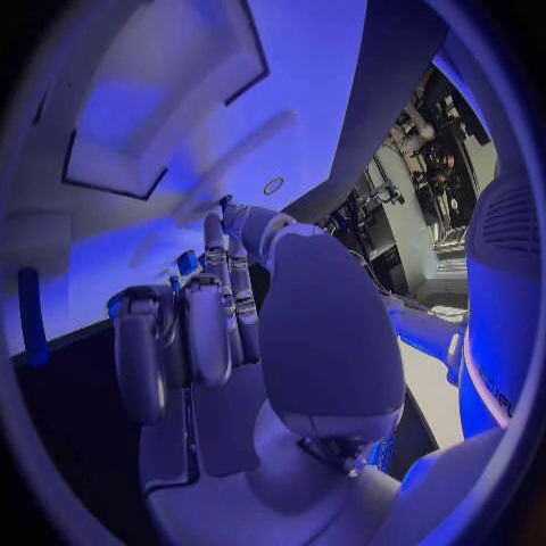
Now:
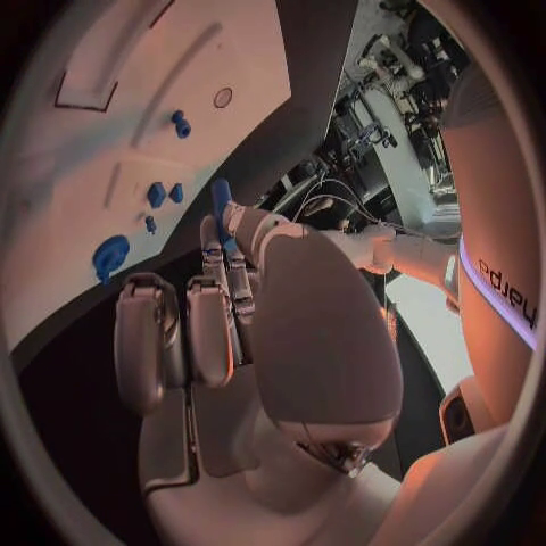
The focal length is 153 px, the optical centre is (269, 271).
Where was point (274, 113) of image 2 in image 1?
[309, 192]
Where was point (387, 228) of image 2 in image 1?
[396, 299]
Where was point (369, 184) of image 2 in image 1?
[376, 243]
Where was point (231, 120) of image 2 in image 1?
[272, 200]
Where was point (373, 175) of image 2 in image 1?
[381, 233]
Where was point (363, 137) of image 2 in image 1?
[374, 196]
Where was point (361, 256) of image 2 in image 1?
hidden
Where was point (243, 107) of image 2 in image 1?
[286, 190]
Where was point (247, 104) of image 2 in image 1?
[290, 187]
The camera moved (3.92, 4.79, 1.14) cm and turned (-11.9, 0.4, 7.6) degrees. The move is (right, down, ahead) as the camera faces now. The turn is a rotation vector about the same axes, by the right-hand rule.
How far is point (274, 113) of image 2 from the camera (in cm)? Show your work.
Same point in image 1: (309, 192)
Lens distortion: too large to triangulate
Estimated depth: about 20.2 cm
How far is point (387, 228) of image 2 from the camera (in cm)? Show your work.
Same point in image 1: (396, 299)
Lens distortion: too large to triangulate
Estimated depth: about 37.6 cm
